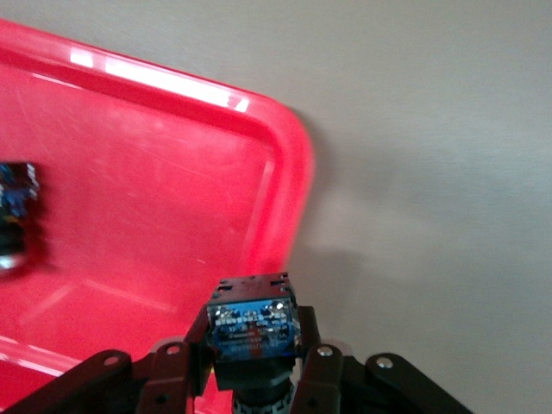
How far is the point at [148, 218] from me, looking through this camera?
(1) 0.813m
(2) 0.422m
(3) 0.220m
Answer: 3
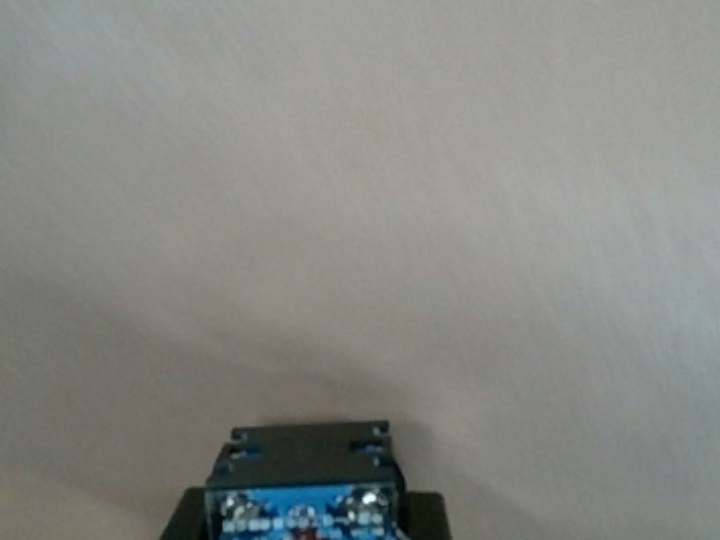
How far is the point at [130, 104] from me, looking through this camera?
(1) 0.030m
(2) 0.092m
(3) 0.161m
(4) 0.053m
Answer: 3
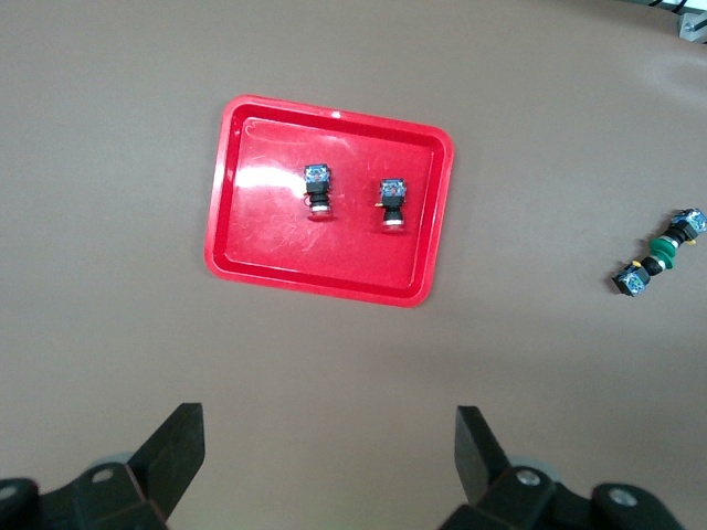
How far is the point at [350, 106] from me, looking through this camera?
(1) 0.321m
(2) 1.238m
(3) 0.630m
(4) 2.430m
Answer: 3
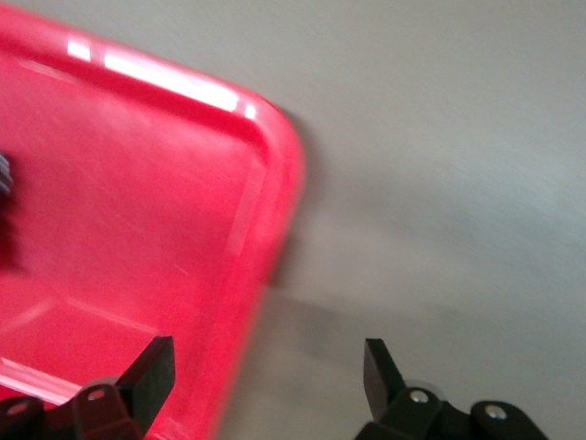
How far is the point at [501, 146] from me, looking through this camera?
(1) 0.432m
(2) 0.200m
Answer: 2
